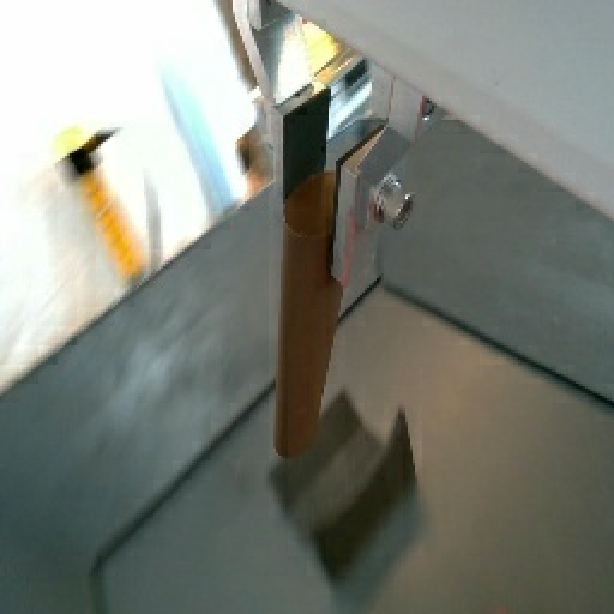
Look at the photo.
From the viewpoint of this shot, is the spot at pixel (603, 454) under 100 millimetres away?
No.

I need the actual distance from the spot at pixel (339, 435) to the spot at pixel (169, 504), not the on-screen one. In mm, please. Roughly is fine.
233 millimetres.

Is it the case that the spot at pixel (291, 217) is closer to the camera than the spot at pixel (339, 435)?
Yes.

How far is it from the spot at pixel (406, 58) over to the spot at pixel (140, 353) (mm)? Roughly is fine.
517 millimetres.

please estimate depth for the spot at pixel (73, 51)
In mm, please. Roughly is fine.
514 millimetres.

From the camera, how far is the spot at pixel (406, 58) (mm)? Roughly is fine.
76 millimetres.

